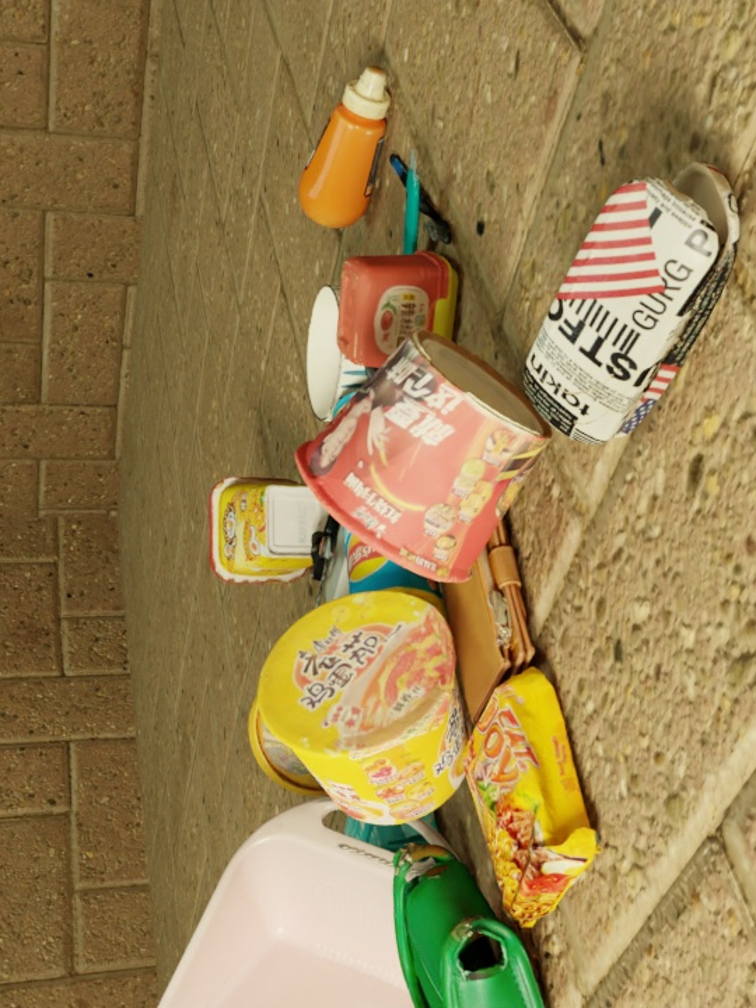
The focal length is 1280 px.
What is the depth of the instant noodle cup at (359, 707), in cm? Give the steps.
Edges: (380, 590), (380, 825)
Actual span ~ 16.2 cm
Apparent span = 825 - 590 = 235 px
Distance = focal length * actual span / apparent span = 1280 * 16.2 / 235 = 88.2 cm
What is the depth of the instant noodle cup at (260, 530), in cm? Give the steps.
Edges: (209, 518), (327, 518)
Actual span ~ 12.5 cm
Apparent span = 327 - 209 = 118 px
Distance = focal length * actual span / apparent span = 1280 * 12.5 / 118 = 135.6 cm
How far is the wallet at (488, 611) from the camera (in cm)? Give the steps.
Edges: (502, 524), (472, 722)
Actual span ~ 13.6 cm
Apparent span = sqrt((502 - 472)**2 + (722 - 524)**2) = 200 px
Distance = focal length * actual span / apparent span = 1280 * 13.6 / 200 = 87.0 cm
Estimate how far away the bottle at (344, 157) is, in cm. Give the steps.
Edges: (387, 74), (314, 222)
Actual span ~ 14.8 cm
Apparent span = sqrt((387 - 314)**2 + (222 - 74)**2) = 165 px
Distance = focal length * actual span / apparent span = 1280 * 14.8 / 165 = 114.8 cm
